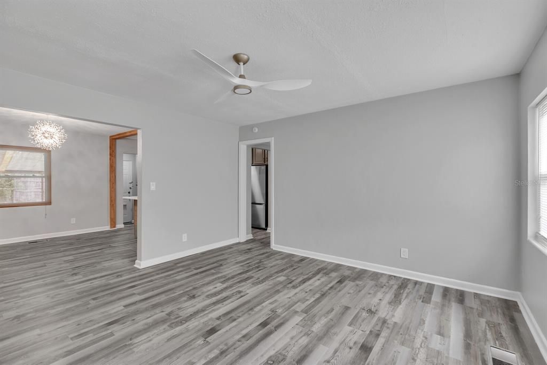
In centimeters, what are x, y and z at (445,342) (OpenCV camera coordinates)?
(137, 128, 203)

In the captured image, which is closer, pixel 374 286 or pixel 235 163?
pixel 374 286

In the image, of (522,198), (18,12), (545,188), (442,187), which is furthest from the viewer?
(442,187)

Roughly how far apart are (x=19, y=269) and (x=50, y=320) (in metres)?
2.11

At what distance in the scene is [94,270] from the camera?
3.66 m

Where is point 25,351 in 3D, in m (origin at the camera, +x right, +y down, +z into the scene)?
(-1.87, 1.28, 1.92)

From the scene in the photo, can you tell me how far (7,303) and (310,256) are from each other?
381cm

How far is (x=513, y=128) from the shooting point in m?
2.74

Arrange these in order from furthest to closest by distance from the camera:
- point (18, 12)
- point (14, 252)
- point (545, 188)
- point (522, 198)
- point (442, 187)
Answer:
point (14, 252) → point (442, 187) → point (522, 198) → point (545, 188) → point (18, 12)

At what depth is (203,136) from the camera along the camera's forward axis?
15.2 ft

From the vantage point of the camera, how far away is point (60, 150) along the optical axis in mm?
5898

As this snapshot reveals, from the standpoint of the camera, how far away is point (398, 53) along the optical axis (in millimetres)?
2311

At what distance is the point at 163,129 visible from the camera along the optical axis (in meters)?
4.02

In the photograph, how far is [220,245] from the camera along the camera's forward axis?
4.91 metres

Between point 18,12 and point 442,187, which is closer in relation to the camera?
point 18,12

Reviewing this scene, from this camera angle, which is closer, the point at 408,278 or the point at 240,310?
the point at 240,310

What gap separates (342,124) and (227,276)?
2.80 m

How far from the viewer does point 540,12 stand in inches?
68.3

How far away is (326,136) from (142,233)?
3207 millimetres

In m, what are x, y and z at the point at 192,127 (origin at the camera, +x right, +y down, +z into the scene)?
(-1.42, -0.95, 4.43)

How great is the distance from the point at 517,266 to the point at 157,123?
492 centimetres

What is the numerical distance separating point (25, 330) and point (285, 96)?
3.57 metres

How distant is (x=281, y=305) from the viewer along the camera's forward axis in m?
2.62
